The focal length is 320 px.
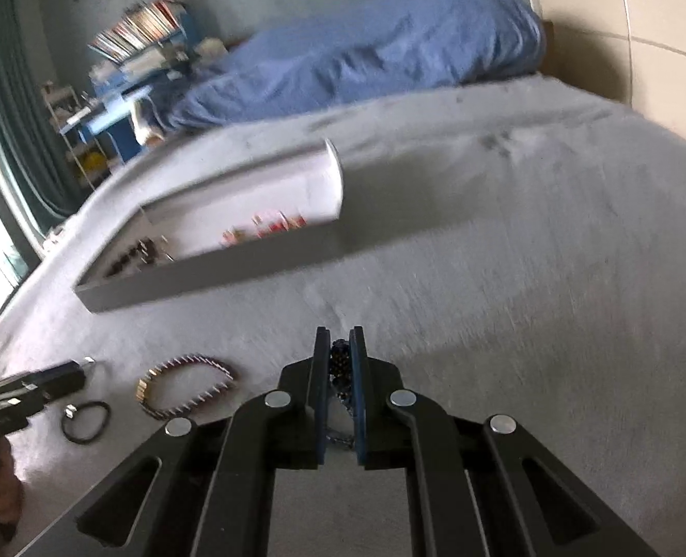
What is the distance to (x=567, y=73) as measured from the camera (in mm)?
944

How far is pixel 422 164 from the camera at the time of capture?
0.335m

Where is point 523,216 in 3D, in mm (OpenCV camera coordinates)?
(145, -48, 222)

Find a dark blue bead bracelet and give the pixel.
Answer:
[341,362]

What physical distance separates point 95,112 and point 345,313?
6.071ft

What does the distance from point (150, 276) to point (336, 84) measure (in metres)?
0.804

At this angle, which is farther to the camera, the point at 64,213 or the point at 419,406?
the point at 64,213

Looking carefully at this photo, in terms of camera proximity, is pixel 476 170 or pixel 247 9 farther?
pixel 247 9

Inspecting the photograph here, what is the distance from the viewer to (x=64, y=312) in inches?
11.37

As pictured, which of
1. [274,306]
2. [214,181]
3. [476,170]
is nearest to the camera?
[274,306]

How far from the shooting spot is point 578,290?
15.6 centimetres

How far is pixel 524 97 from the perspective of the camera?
19.83 inches

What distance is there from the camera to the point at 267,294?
22.8 centimetres

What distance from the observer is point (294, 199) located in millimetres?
332

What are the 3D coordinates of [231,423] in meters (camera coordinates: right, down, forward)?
(-0.026, 0.034, 0.066)

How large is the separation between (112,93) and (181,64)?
406 millimetres

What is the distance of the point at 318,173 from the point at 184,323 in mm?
236

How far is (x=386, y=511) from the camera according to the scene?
0.338ft
